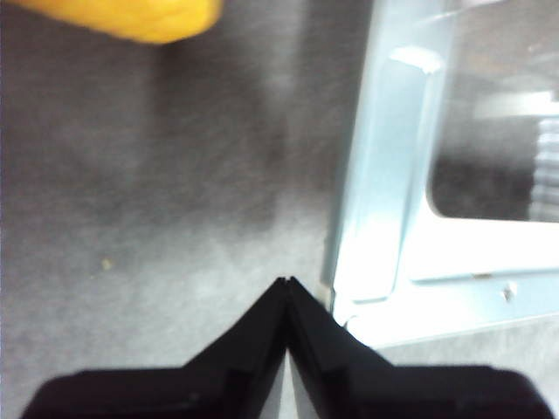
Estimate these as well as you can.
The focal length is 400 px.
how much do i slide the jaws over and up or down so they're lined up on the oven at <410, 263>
Lining the jaws up with the oven at <410, 263> requires a translation of 44 millimetres to the right and 3 millimetres up.
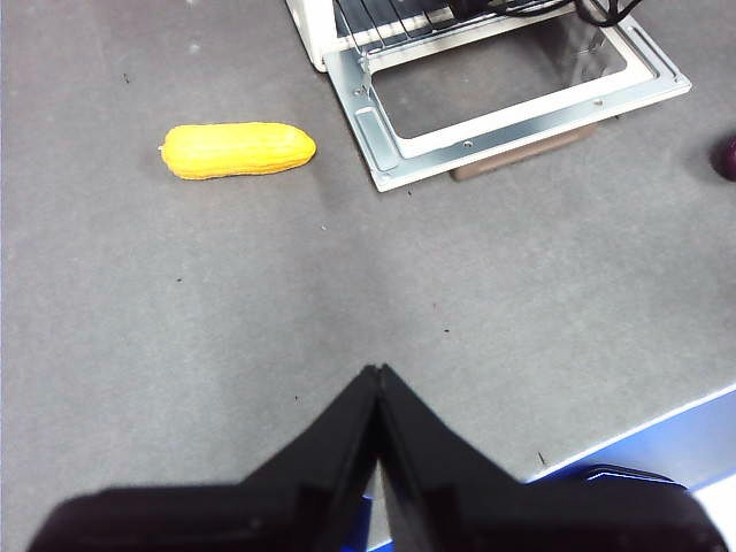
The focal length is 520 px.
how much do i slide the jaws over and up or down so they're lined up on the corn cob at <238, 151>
Lining the jaws up with the corn cob at <238, 151> requires a translation of 123 millimetres to the left and 13 millimetres up.
